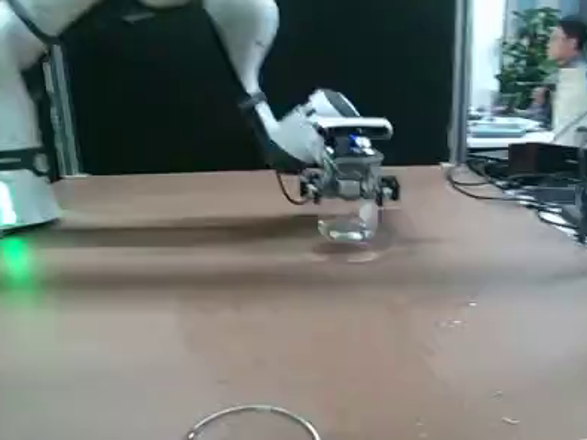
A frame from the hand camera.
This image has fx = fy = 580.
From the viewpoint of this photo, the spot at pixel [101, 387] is 49.7 cm away.
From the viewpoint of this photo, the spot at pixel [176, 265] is 84.5 cm away.
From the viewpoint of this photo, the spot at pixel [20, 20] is 103.2 cm away.
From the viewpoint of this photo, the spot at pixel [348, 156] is 89.3 cm away.
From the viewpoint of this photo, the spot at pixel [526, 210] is 111.5 cm away.
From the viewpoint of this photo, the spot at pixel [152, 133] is 172.7 cm away.
